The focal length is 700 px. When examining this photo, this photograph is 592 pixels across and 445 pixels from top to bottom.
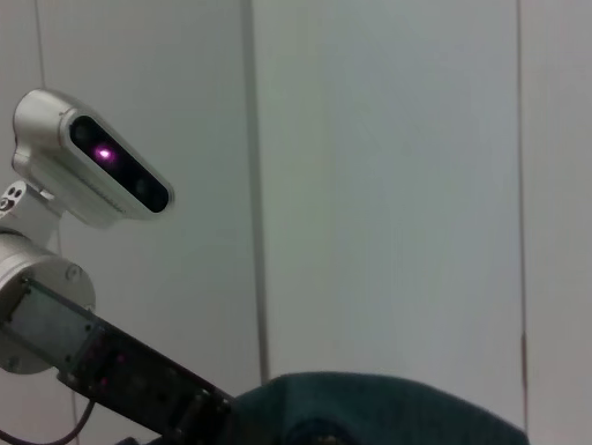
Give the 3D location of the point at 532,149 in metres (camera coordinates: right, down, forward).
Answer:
(0.173, -0.053, 0.517)

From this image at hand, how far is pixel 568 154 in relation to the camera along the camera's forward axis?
1.588 feet

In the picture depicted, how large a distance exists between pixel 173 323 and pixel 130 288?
97mm

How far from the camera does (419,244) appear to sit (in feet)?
2.245

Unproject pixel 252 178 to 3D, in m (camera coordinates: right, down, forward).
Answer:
(-0.074, -0.074, 1.172)

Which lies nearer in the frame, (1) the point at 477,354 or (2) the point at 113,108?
(1) the point at 477,354

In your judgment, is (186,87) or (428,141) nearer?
(428,141)

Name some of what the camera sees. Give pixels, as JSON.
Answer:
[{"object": "bag", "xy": [406, 430]}]

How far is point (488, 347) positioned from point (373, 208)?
0.760 ft

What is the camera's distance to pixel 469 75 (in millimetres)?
581

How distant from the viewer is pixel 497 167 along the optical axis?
55.4 cm

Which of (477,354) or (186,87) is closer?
(477,354)

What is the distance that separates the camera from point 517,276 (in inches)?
21.51

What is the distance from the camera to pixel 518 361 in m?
0.557

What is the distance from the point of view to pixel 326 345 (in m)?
0.936

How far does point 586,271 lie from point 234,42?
0.788 meters

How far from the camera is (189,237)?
1.202 metres

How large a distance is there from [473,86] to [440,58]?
0.193ft
